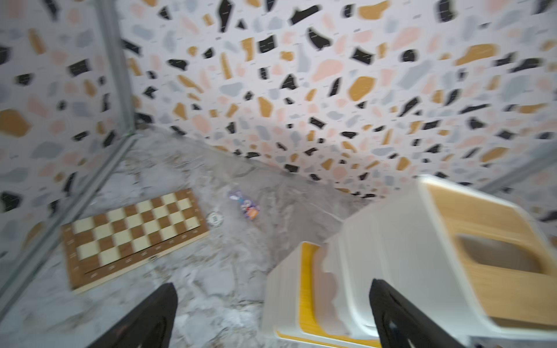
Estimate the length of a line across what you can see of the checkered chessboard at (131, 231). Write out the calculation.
True span ≈ 12.4 cm
Edges: (124, 207), (141, 263)
Apparent span = √((141 - 124)² + (263 - 207)²) = 59 px
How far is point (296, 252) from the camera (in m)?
0.354
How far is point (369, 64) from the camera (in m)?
0.442
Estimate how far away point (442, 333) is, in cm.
6.2
